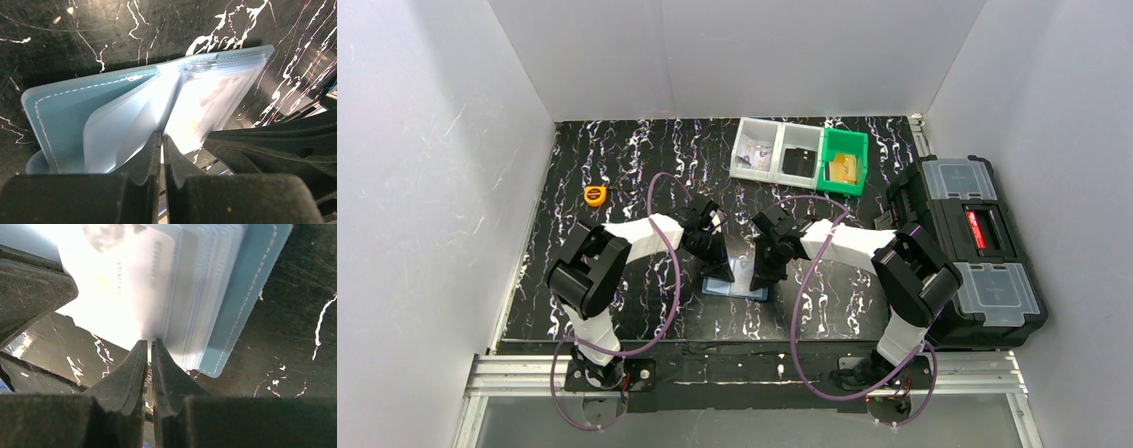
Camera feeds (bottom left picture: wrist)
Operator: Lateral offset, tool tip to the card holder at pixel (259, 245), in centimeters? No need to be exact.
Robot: right 4
